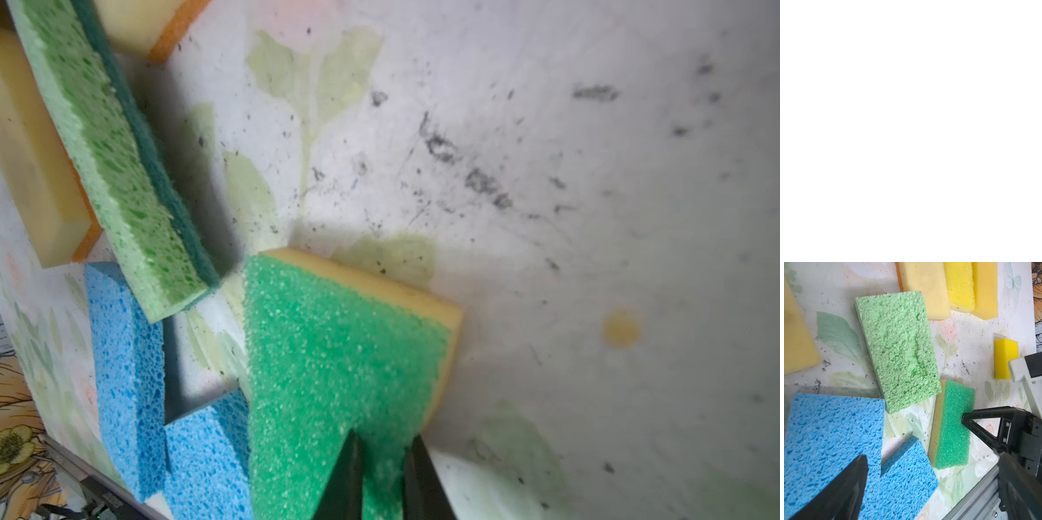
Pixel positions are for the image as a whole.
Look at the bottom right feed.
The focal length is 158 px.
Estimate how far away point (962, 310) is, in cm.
26.9
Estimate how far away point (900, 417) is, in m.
0.200
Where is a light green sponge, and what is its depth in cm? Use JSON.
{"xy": [900, 348], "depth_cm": 17.2}
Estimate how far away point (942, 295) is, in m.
0.224
